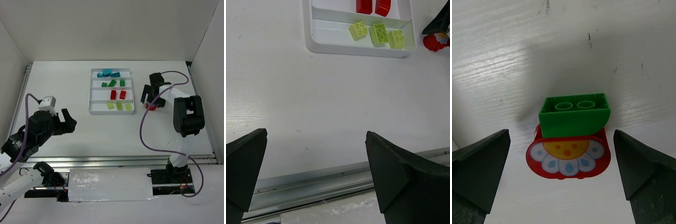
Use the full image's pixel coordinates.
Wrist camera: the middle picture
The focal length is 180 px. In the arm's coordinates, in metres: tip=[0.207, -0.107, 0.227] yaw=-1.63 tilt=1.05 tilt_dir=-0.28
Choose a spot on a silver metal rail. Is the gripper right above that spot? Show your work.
Silver metal rail: pixel (327, 179)
Going straight down, the gripper lands at: (280, 136)
Gap right in the picture ~ 0.106 m
Gap up in the picture ~ -0.092 m
Picture right, in the arm's axes = (cos(yaw), sin(yaw)) = (cos(-1.63), sin(-1.63)) = (-0.059, -0.998)
Picture up, in the arm's axes = (-sin(yaw), cos(yaw)) = (0.998, -0.059)
Move = gap right * picture right + gap up * picture up = 0.106 * (-0.059, -0.998) + (-0.092) * (0.998, -0.059) = (-0.098, -0.100) m
Goal = tip + move = (0.207, -0.107) + (-0.098, -0.100) = (0.109, -0.207) m
Distance to move = sqrt((-0.098)**2 + (-0.100)**2) = 0.140 m
Lined up (within 0.02 m)? 0.140 >= 0.02, so no
